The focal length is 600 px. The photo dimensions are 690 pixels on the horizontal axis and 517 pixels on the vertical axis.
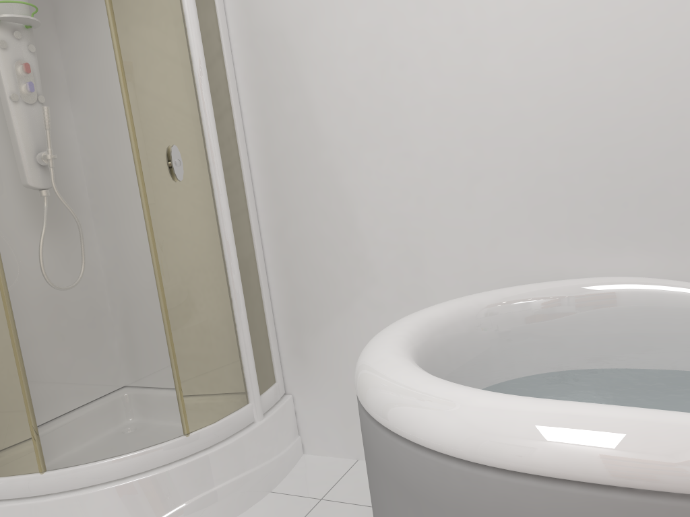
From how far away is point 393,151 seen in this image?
189cm

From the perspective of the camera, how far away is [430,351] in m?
1.35

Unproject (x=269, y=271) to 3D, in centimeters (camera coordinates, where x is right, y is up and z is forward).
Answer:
(-28, -5, 220)

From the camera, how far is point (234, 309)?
197cm

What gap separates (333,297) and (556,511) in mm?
1367

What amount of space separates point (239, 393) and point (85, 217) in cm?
112

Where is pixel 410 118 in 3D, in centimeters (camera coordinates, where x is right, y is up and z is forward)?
(20, 43, 185)

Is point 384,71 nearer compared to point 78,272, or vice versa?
point 384,71

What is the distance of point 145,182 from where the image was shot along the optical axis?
5.67 ft

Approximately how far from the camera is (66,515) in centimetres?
168

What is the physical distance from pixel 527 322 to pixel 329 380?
845mm

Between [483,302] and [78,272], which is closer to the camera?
[483,302]

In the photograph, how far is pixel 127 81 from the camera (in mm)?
1692

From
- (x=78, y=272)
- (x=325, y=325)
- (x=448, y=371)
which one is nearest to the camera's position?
(x=448, y=371)

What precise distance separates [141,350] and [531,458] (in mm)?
2112

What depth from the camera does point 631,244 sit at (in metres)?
1.63

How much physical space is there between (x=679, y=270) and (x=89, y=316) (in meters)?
2.18

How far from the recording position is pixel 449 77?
5.81ft

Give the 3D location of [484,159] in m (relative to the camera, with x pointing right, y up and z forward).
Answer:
(0.41, 0.29, 1.77)

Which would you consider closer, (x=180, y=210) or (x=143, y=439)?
(x=180, y=210)

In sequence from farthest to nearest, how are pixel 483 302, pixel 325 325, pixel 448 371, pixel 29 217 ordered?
pixel 29 217 → pixel 325 325 → pixel 483 302 → pixel 448 371

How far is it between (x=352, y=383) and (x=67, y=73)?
1727mm

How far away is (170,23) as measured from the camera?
181 centimetres
